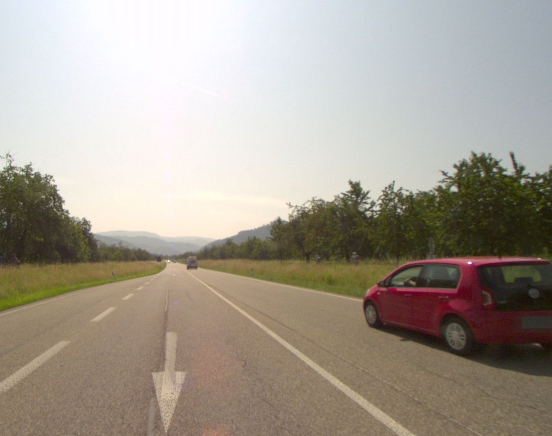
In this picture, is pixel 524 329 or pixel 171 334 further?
pixel 171 334

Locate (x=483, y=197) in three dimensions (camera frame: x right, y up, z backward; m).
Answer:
(13.06, 1.05, -30.65)

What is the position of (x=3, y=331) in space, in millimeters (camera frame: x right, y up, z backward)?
(-7039, -2868, -8262)

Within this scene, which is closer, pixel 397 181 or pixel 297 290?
pixel 297 290

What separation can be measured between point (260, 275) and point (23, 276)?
20.0 m

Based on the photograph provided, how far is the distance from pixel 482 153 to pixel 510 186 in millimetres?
2877

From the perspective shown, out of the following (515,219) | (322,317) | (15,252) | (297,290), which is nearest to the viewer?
(322,317)

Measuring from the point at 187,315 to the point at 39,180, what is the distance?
97.9 feet

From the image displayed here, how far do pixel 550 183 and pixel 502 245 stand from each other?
21.8 ft

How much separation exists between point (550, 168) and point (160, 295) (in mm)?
31062

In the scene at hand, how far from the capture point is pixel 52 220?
33.0m

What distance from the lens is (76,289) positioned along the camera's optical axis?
21.3 m

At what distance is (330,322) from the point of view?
1018 centimetres

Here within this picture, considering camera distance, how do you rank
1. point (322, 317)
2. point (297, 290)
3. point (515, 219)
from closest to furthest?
point (322, 317)
point (297, 290)
point (515, 219)

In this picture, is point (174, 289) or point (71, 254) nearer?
point (174, 289)

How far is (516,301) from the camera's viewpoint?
560cm

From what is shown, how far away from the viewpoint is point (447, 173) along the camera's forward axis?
40441mm

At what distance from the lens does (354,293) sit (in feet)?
55.3

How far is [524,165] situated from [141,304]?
31.5 metres

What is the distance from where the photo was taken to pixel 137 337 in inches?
306

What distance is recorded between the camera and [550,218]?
34.4m

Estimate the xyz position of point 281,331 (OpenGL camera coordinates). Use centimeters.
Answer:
(6, -263, -895)

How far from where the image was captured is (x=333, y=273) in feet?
86.4
